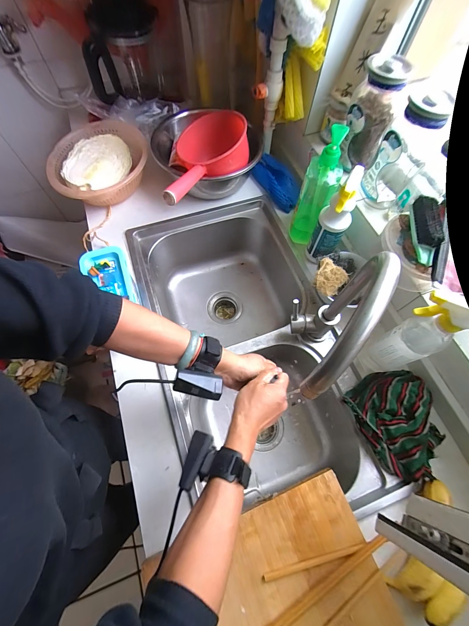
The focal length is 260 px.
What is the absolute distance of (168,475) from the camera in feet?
1.538

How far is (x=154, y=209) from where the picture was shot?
71.9cm

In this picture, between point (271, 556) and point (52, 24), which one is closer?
point (271, 556)

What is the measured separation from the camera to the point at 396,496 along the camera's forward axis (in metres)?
0.455

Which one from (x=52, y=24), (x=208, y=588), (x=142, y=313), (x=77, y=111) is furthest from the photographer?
(x=77, y=111)

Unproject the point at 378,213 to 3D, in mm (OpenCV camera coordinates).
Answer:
(323, -226, 589)

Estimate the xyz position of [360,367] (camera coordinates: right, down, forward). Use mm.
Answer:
(266, 116, 551)

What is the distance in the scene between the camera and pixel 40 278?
0.259 metres

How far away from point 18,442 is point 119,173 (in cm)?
71.8

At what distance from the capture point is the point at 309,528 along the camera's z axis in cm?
41.9

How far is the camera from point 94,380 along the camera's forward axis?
49.51 inches

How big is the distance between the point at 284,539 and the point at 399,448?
0.829 ft

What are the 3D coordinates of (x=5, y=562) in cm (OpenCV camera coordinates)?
(-13.5, 14.7, 15.4)

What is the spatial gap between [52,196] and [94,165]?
2.276 feet

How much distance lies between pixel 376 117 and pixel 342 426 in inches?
26.22

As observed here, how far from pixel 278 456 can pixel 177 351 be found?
43.5cm

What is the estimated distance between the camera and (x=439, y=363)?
0.511 m

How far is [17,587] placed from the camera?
0.158 metres

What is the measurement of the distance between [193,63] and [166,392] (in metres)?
0.882

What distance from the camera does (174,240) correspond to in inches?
28.73

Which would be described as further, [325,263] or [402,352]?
[325,263]

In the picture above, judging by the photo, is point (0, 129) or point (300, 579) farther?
point (0, 129)

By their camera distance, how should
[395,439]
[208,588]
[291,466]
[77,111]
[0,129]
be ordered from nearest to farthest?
[208,588] → [395,439] → [291,466] → [77,111] → [0,129]
